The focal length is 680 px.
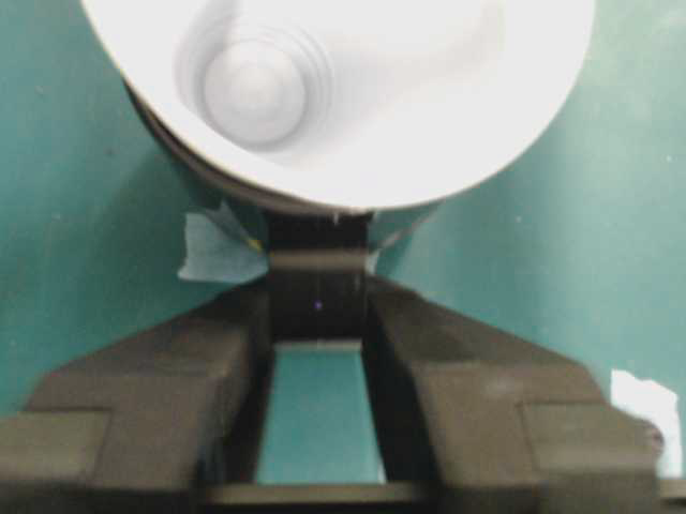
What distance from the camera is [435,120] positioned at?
12.8cm

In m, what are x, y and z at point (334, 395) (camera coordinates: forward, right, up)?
(0.171, 0.001, -0.036)

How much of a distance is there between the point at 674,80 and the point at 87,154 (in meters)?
0.16

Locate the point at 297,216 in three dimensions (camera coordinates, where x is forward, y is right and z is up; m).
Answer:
(0.135, -0.007, 0.007)

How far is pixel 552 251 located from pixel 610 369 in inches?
1.32

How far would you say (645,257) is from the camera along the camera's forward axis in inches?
7.03

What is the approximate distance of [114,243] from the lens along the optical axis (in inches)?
7.05

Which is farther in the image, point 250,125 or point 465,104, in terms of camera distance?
point 250,125

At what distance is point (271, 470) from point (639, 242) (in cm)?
11.2

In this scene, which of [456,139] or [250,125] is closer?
[456,139]

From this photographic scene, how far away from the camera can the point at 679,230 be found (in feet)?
0.59

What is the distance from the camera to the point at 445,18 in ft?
0.45

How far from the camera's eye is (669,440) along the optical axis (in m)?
0.17

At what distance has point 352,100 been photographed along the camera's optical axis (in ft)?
0.53

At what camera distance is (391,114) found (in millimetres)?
143

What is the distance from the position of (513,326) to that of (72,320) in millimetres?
113

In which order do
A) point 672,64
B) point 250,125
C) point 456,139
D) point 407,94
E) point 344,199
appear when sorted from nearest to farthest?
1. point 344,199
2. point 456,139
3. point 407,94
4. point 250,125
5. point 672,64

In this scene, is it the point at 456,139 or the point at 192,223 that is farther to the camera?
the point at 192,223

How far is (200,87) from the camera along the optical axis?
0.530 ft

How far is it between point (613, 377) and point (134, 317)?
0.12 m

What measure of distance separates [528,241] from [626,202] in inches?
1.14

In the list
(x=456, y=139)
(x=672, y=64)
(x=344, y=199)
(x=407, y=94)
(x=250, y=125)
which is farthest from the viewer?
(x=672, y=64)

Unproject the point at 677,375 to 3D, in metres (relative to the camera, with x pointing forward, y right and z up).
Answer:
(0.173, 0.088, -0.031)
